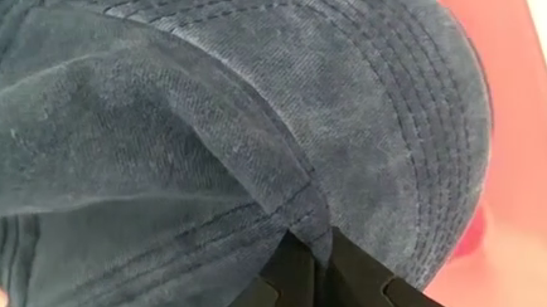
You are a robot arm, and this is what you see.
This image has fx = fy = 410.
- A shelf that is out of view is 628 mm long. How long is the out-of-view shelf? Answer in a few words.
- 628 mm
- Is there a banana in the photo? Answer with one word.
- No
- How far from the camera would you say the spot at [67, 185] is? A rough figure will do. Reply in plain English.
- Close to 11 cm.
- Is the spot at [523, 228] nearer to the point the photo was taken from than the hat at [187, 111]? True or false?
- false
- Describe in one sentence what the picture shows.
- A close-up of a dark grey-blue fabric cap with a stitched brim, held at the tips of a black gripper, with a pinkish-red surface behind it.
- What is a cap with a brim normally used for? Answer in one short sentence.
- It is worn on the head to shade the face and eyes from the sun.
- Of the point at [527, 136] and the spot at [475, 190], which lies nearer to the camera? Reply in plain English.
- The spot at [475, 190].
